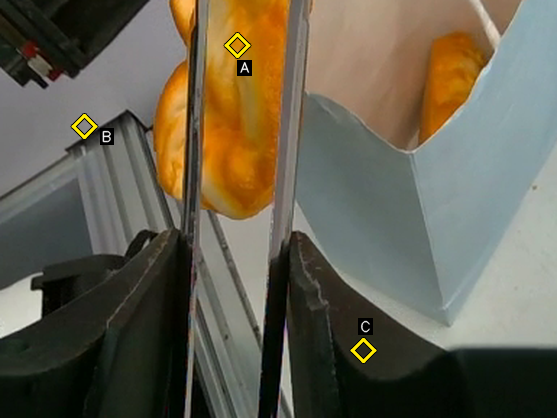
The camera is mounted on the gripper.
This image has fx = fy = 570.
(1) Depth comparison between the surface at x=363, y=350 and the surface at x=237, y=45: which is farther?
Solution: The surface at x=237, y=45 is the more distant one.
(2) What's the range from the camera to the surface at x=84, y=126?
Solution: It's about 68.7 cm away.
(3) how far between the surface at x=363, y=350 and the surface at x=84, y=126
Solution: It comes to 67.2 cm.
